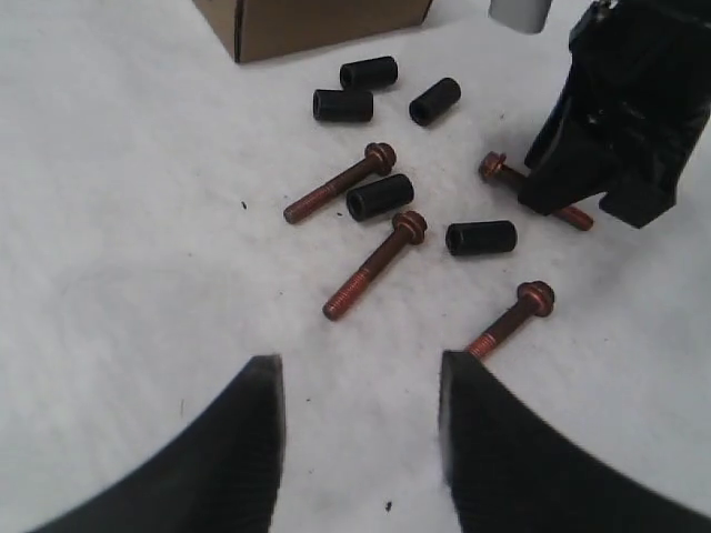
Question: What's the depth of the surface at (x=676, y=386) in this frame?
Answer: 10.9 inches

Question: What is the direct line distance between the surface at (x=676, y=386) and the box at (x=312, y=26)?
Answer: 11.1 inches

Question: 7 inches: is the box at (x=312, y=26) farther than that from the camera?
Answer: yes

